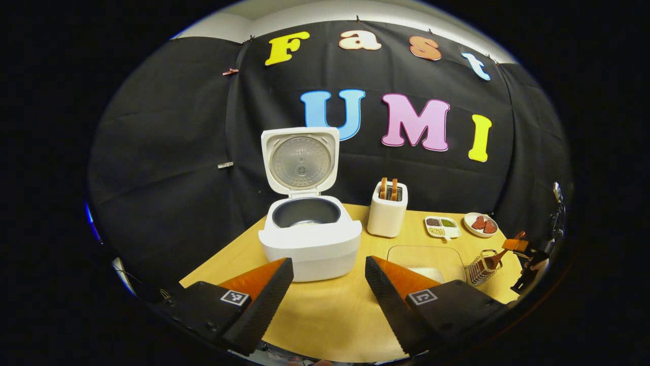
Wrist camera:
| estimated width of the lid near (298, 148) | 23 centimetres |
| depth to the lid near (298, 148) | 48 centimetres |
